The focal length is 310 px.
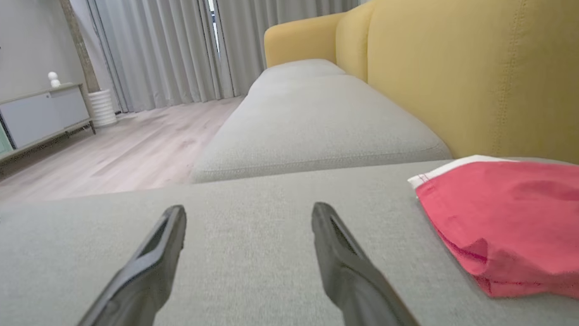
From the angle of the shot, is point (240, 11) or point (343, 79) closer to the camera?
point (343, 79)

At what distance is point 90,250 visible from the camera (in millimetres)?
314

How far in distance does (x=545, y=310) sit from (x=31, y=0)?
12.706ft

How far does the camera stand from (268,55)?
2.843 m

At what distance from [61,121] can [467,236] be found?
3031mm

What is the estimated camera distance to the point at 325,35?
106.73 inches

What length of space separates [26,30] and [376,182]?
3.485m

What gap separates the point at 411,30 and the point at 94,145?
96.75 inches

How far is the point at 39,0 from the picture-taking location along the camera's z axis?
8.999 ft

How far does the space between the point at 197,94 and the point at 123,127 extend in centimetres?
109.7

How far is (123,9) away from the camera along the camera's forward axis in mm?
3487

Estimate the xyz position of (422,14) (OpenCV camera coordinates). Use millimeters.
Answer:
(333, -376, 869)

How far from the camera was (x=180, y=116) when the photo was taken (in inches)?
123.97

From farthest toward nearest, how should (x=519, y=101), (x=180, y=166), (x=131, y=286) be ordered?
(x=180, y=166) → (x=519, y=101) → (x=131, y=286)

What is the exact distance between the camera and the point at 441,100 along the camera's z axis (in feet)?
2.451

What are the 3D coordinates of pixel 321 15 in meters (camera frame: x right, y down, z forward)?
(0.323, -1.569, 3.529)

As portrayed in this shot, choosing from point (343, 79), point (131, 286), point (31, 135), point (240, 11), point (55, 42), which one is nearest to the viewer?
point (131, 286)

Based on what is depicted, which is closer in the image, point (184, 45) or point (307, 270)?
point (307, 270)

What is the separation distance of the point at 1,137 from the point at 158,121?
1.320m

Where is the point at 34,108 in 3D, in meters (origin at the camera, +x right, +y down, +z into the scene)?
(-1.950, -0.432, 2.158)

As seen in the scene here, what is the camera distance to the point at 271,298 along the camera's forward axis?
23.7 centimetres

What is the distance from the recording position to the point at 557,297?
0.745 feet

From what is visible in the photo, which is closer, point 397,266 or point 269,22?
point 397,266
